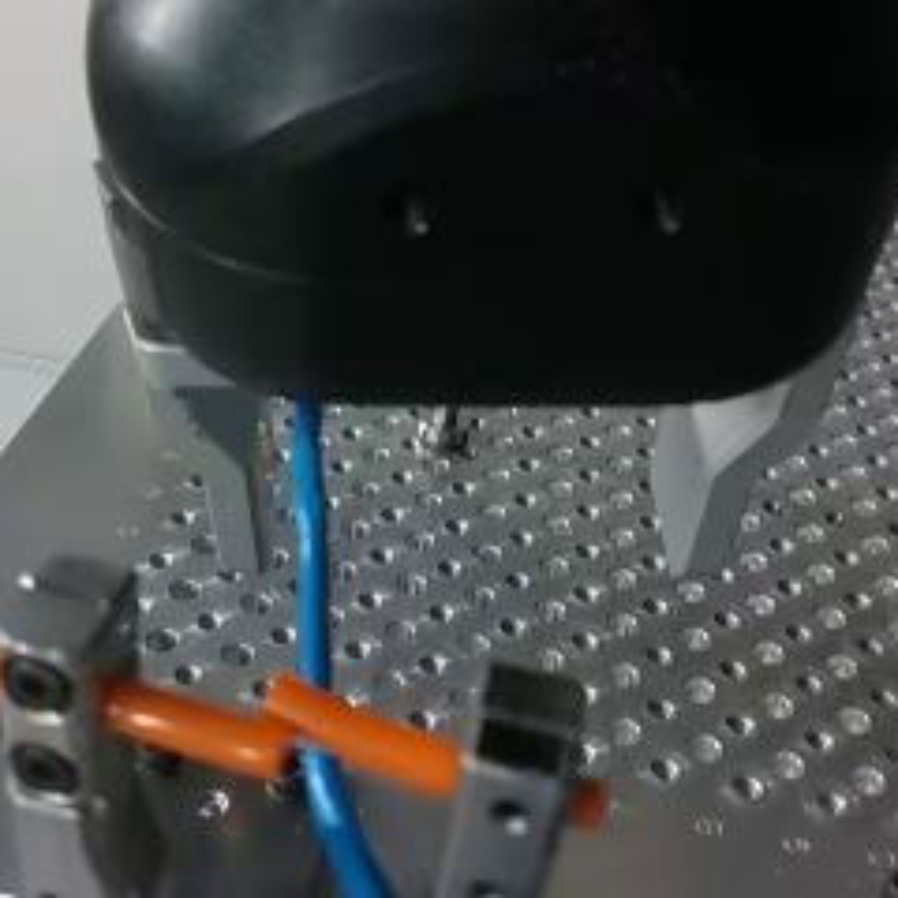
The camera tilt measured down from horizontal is 35°.
